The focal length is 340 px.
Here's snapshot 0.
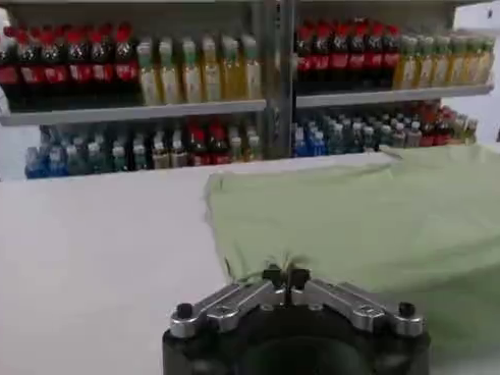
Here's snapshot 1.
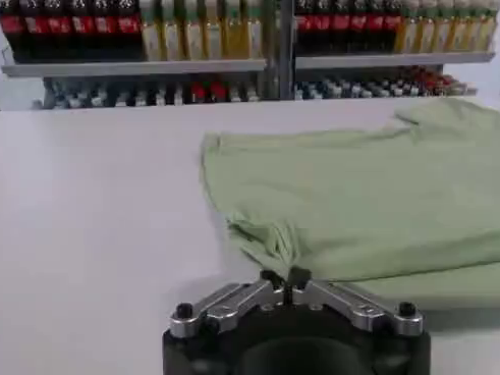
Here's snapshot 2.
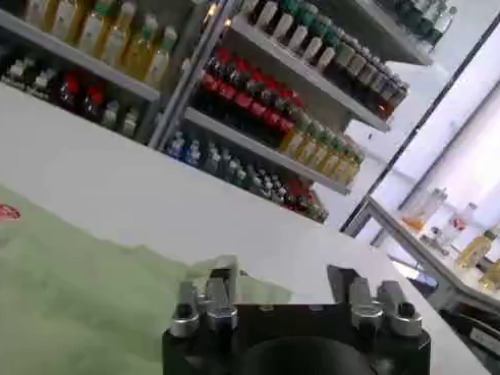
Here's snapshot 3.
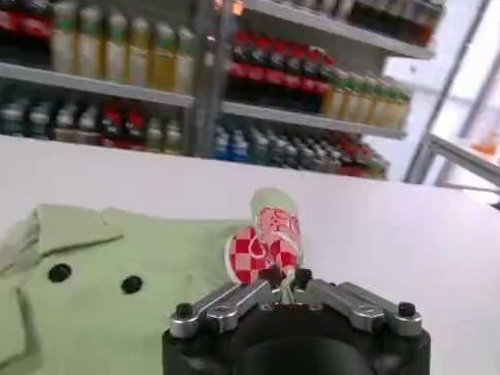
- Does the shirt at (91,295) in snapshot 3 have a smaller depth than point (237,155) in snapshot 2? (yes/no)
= yes
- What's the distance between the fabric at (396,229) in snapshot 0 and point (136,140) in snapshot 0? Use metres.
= 1.14
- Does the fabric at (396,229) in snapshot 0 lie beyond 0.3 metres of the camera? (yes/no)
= yes
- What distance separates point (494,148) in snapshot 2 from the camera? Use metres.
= 2.51
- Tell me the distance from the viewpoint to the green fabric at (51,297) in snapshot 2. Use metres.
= 0.24
